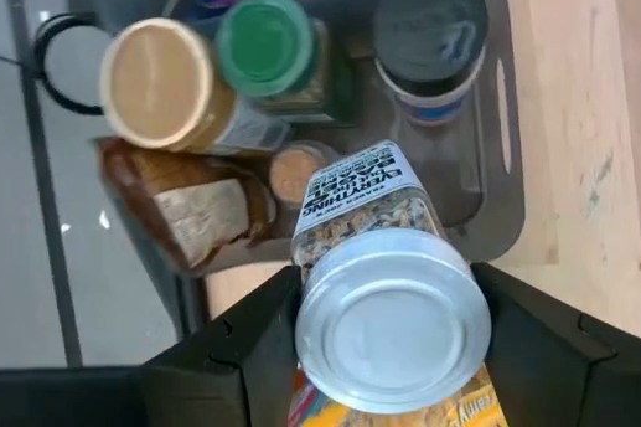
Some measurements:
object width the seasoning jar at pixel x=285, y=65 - 1.9 inches
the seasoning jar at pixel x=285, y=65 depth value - 7.0 inches
